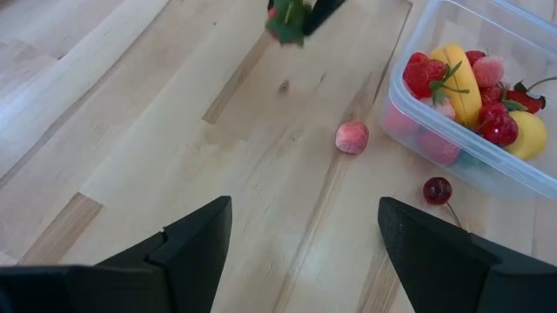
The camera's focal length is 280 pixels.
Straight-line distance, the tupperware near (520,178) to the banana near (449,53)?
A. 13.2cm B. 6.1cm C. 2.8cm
A
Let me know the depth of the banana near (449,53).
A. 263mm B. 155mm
A
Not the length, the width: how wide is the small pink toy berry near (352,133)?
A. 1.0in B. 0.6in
A
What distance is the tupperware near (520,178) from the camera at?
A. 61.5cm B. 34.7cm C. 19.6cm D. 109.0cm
C
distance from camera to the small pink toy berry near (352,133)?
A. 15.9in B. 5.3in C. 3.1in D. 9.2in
D
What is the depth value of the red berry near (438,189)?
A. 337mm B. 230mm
B
